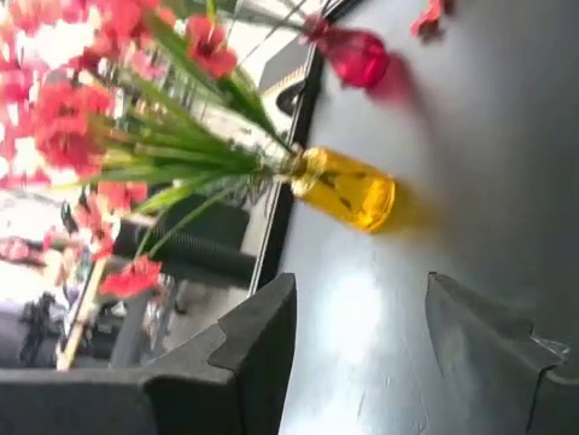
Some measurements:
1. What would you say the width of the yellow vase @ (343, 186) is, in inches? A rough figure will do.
2 in.
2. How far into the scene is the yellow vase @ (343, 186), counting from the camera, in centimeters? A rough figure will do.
36 cm.
